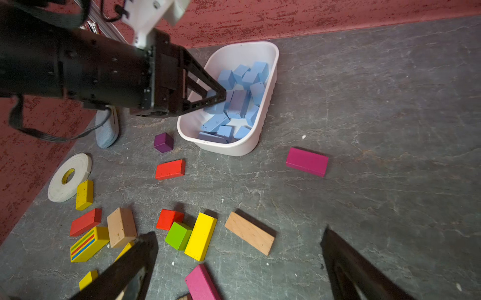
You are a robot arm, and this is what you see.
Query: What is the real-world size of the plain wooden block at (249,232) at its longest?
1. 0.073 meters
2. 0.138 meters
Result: 1
